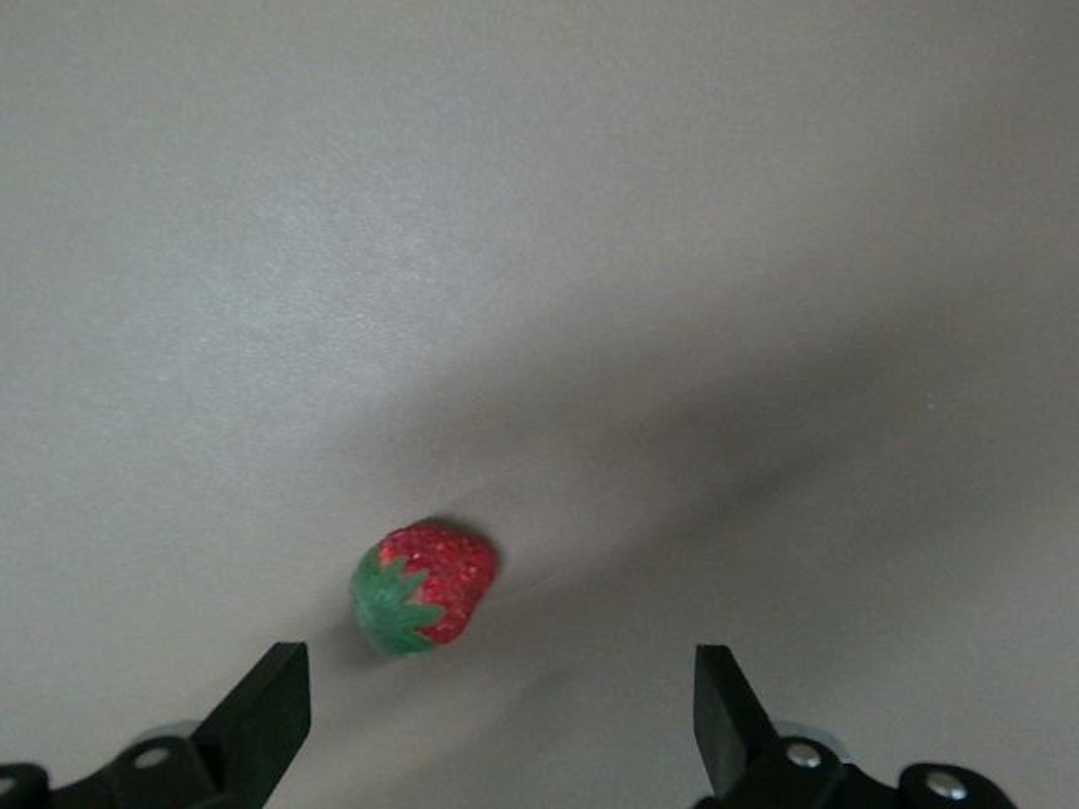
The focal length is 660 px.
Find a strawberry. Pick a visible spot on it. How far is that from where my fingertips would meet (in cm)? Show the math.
Where the fingertips would meet: at (503, 658), depth ≈ 16.4 cm
Strawberry: at (425, 585), depth ≈ 17.0 cm
Ahead = object depth − fingertip depth = 17.0 − 16.4 = 0.6 cm
Right of the fingertips ≈ -2.1 cm
Down from the fingertips ≈ -1.7 cm
Distance = √(ahead² + right² + down²) = √(0.6² + (-2.1)² + (-1.7)²) = 2.8 cm
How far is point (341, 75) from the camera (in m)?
0.171
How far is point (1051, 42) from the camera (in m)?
0.182
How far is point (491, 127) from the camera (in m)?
0.175
